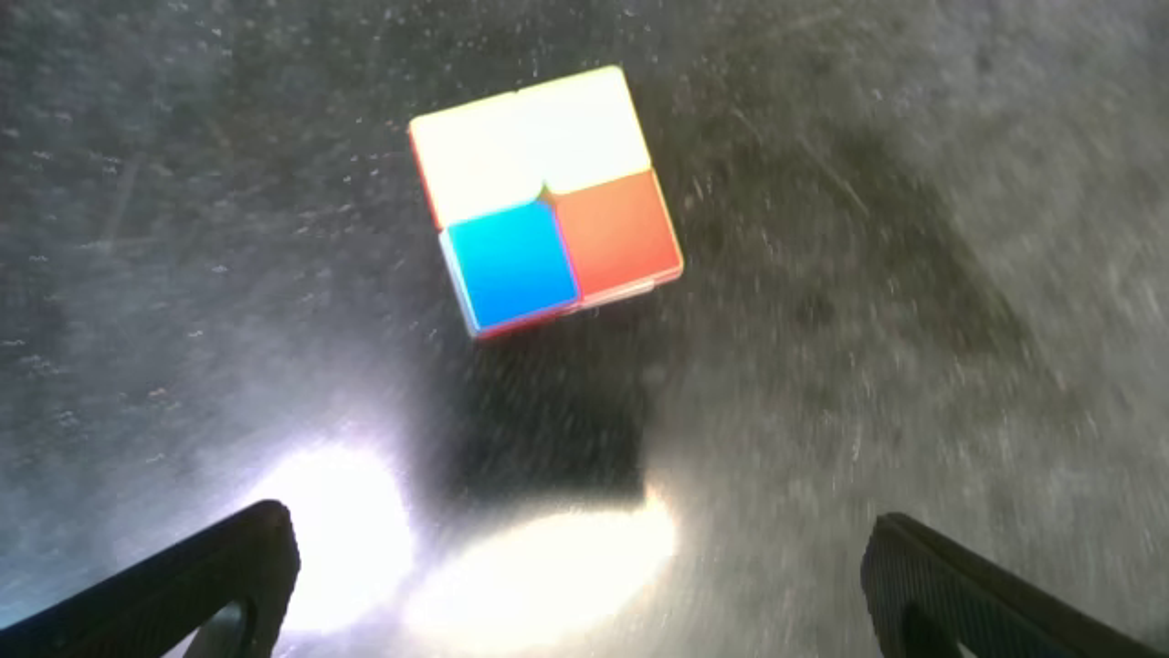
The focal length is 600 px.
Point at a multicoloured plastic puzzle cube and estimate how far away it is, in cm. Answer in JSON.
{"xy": [558, 240], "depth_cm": 13.4}
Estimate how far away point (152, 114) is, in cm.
17.2
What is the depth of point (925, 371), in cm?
19.6
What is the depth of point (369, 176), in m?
0.178
